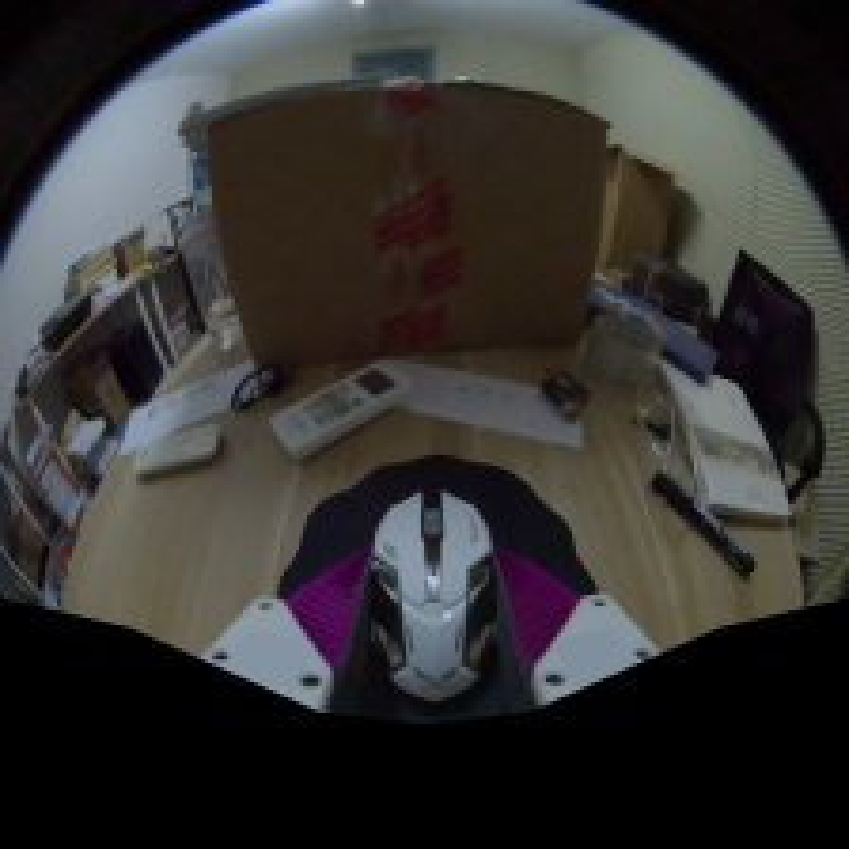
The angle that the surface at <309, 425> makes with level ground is 3 deg.
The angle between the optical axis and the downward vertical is 46 deg.
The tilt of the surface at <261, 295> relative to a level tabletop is 89 deg.
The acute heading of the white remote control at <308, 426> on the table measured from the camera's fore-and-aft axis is 52 deg.
